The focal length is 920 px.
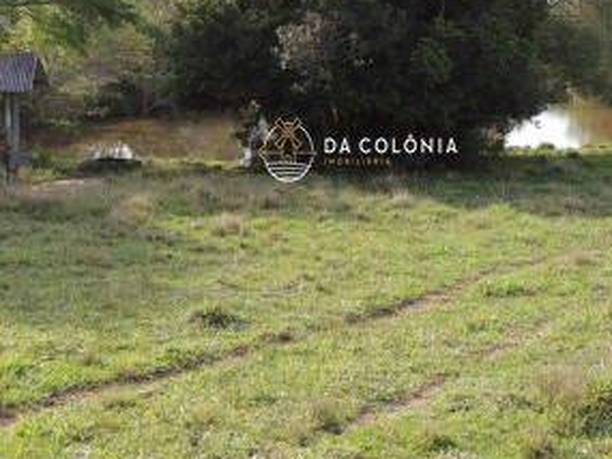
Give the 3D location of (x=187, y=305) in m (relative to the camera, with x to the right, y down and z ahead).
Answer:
(-1.24, 0.80, 9.98)

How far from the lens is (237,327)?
9255mm

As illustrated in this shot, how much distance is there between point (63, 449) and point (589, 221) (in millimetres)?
11171

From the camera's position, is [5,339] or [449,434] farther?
[5,339]

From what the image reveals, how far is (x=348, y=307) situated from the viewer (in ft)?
32.8

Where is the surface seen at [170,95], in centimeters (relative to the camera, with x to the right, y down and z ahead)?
(-347, -349, 2385)

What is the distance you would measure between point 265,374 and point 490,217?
8.75 metres

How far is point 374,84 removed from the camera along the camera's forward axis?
834 inches

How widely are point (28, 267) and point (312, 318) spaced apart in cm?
436

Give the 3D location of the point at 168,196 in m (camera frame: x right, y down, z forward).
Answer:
(-2.61, -0.66, 17.81)

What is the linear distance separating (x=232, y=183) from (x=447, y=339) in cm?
1211

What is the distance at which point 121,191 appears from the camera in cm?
1864

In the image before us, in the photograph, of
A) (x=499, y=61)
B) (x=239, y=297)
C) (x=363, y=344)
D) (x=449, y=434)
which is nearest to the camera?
(x=449, y=434)

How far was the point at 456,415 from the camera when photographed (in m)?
6.76

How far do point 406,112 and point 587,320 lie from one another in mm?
12513

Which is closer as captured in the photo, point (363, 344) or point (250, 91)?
point (363, 344)

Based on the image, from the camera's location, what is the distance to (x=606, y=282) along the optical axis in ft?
35.9

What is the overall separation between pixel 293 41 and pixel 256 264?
9.27 m

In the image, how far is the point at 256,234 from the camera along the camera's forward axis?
14.2 meters

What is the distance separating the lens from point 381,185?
1996cm

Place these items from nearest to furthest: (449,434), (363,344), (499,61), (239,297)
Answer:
(449,434) → (363,344) → (239,297) → (499,61)

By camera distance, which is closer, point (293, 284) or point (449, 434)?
point (449, 434)

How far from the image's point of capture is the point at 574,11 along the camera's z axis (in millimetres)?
26525
